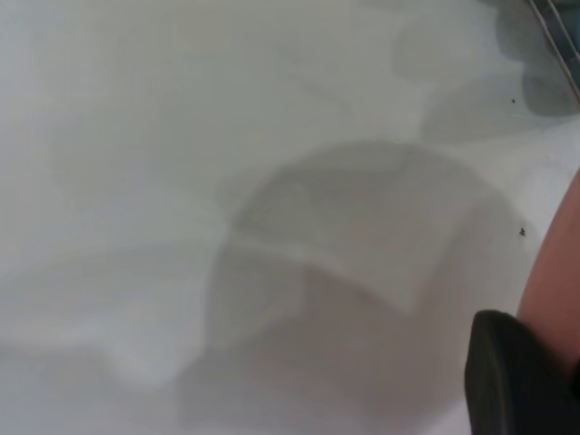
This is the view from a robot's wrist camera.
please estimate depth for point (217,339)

I'd say 23.3cm.

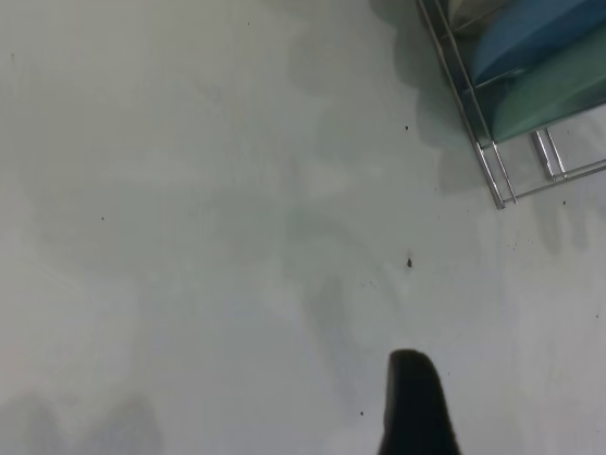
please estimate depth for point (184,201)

I'd say 26.9cm.

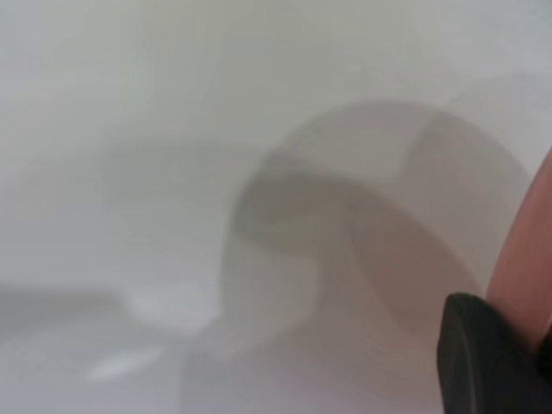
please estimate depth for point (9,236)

I'd say 18.9cm.

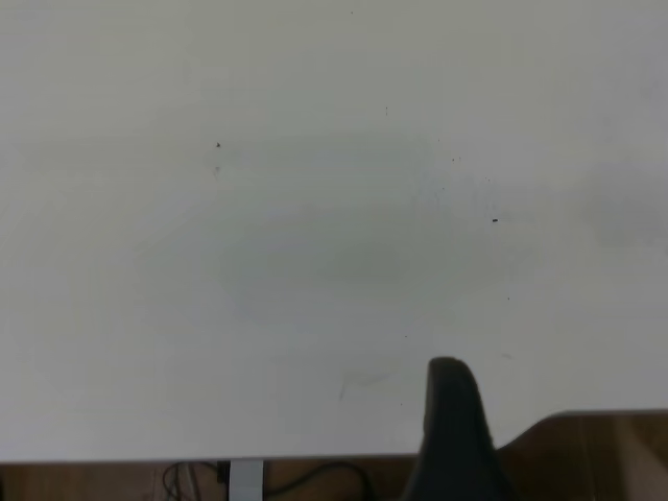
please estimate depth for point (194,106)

I'd say 47.7cm.

